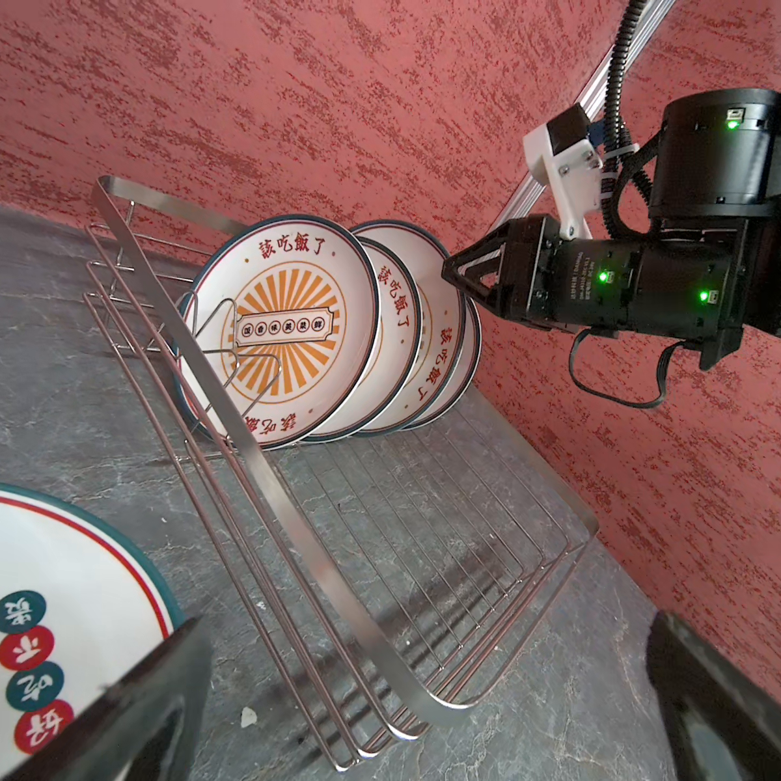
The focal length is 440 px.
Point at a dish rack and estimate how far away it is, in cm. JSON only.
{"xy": [402, 548], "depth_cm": 39.7}
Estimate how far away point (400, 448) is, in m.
0.529
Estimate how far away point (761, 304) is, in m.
0.244
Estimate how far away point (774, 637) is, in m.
0.628
